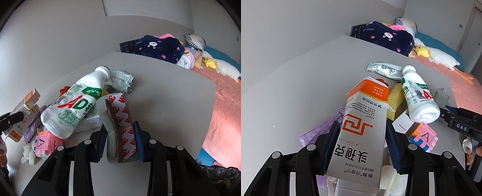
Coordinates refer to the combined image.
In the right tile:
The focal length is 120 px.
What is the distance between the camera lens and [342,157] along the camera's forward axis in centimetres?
7.7

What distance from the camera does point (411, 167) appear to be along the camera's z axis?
0.204ft

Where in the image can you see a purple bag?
(320,129)

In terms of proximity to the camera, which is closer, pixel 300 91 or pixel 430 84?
pixel 300 91

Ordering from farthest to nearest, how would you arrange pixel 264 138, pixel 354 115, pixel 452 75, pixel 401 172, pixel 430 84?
pixel 452 75
pixel 430 84
pixel 264 138
pixel 354 115
pixel 401 172

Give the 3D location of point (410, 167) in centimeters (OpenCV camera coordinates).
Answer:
(3.1, 4.4, 6.2)

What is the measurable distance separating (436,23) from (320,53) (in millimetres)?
2909

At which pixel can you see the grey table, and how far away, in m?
(283, 89), 0.210 m

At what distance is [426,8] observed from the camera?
1.845m

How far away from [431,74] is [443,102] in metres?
0.224

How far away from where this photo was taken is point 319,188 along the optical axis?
0.362 ft

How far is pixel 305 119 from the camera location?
17.8cm

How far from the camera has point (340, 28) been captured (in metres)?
0.431

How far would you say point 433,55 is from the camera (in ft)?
4.331

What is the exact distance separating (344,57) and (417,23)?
2.757 meters

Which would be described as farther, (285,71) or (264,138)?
(285,71)

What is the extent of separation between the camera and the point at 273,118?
16.2cm

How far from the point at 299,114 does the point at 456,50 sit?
3328mm

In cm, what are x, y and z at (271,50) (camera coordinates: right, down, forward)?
(-20.7, -10.8, 20.7)
